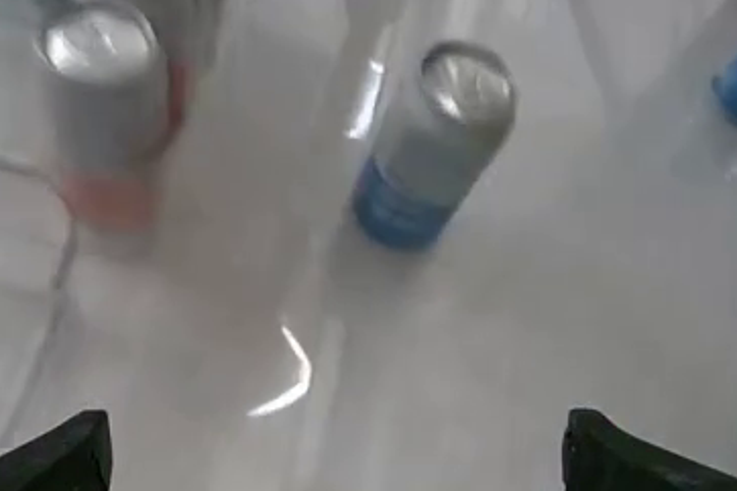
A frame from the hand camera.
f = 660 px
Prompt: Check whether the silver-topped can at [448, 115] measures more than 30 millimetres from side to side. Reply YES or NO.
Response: YES

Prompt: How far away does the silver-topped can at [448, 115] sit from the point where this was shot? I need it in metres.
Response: around 0.330 metres

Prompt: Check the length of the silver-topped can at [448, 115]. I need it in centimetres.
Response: around 12.7 centimetres

